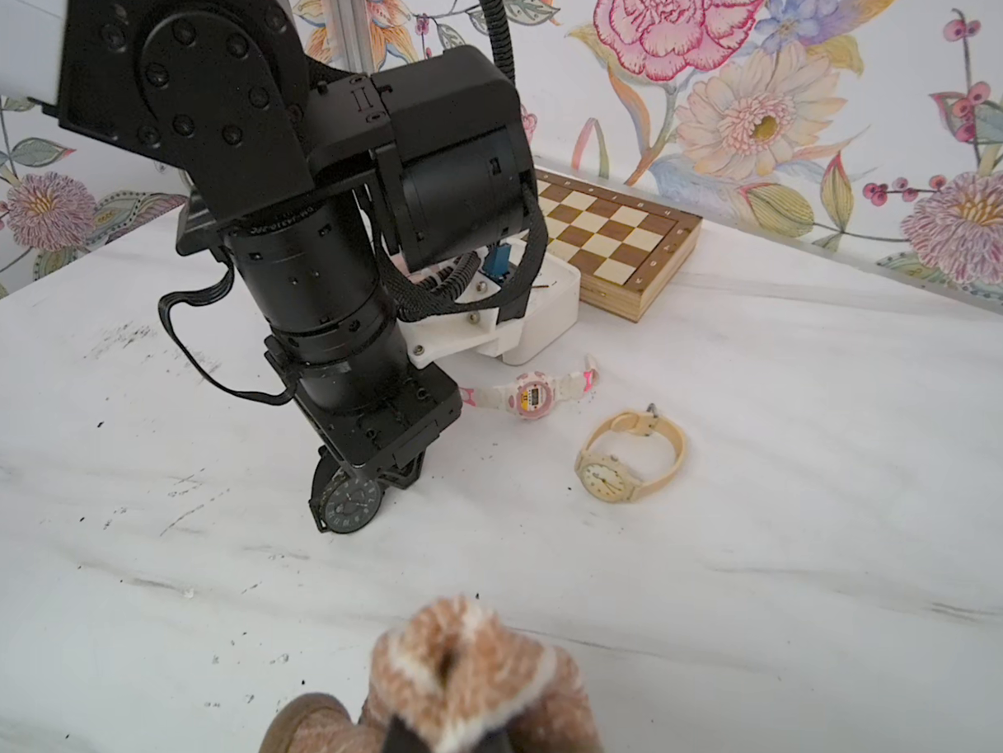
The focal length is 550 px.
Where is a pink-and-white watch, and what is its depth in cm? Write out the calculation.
Pixel: (531, 394)
Edge pixels: (480, 407), (597, 379)
Span in the image = sqrt((597 - 480)^2 + (407 - 379)^2) = 120 px
True span ≈ 8.7 cm
Depth = focal length * true span / span in the image = 550 * 8.7 / 120 = 39.9 cm
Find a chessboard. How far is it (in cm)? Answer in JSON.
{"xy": [619, 236], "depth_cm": 48.7}
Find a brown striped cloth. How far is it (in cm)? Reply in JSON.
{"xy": [466, 680], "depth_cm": 8.1}
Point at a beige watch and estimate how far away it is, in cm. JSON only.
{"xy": [608, 477], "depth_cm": 34.3}
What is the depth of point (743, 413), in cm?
38.4
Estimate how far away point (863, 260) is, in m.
0.508
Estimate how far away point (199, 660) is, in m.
0.306
